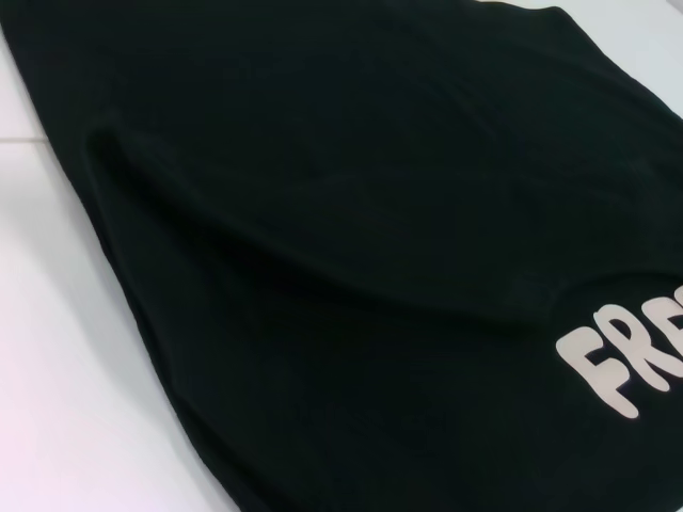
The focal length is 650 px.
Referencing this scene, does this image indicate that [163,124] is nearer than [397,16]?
Yes

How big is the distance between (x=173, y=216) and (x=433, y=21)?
338mm

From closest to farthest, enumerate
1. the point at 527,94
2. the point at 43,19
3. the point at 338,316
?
the point at 338,316
the point at 43,19
the point at 527,94

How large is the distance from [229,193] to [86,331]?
9.2cm

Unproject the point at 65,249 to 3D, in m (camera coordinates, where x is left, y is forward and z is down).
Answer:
(0.103, 0.251, -0.004)

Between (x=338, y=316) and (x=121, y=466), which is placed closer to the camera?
(x=121, y=466)

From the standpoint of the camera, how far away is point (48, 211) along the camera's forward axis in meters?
0.261

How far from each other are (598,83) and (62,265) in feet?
1.571

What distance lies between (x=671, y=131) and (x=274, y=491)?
18.88 inches

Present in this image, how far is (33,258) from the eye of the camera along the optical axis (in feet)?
0.801

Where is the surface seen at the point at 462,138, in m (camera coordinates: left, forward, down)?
(-0.080, 0.408, -0.076)

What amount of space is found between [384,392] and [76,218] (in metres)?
0.141

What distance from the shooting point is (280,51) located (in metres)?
0.399

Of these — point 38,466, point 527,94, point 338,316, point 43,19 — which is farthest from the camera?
point 527,94

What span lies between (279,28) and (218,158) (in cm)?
14.7

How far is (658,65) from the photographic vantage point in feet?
2.229

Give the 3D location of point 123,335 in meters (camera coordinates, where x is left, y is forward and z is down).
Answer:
(0.075, 0.233, 0.027)

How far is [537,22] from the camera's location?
0.602 metres

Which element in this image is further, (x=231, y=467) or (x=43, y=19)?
(x=43, y=19)

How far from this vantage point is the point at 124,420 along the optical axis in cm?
21.1

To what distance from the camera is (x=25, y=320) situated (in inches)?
8.88

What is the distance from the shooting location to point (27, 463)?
19.3 cm

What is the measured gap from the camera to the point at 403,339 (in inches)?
10.51
